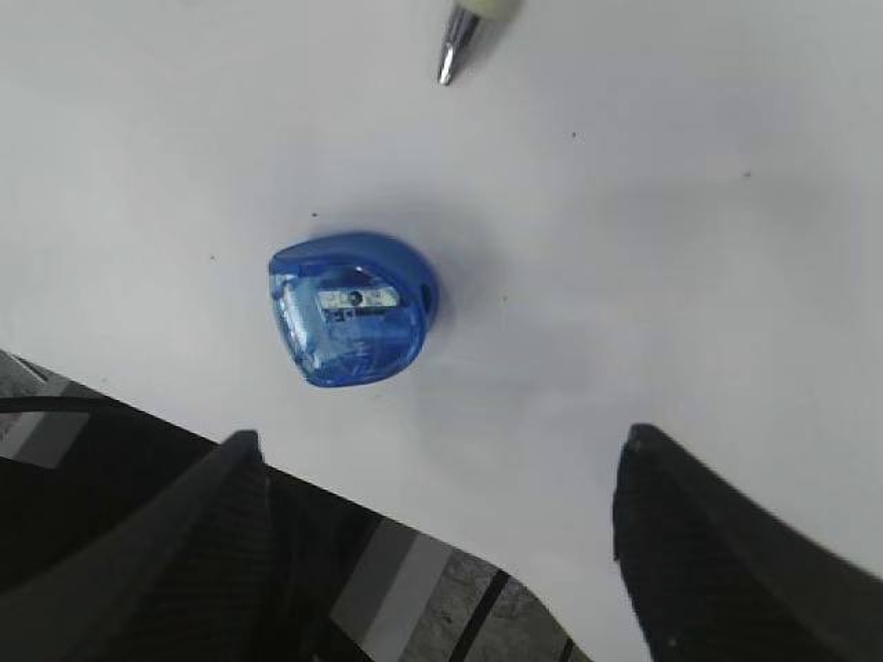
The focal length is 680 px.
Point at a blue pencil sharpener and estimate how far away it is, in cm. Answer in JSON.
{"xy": [353, 295], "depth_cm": 16.2}
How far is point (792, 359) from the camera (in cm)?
16.4
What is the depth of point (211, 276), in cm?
18.8
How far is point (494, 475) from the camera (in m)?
0.197
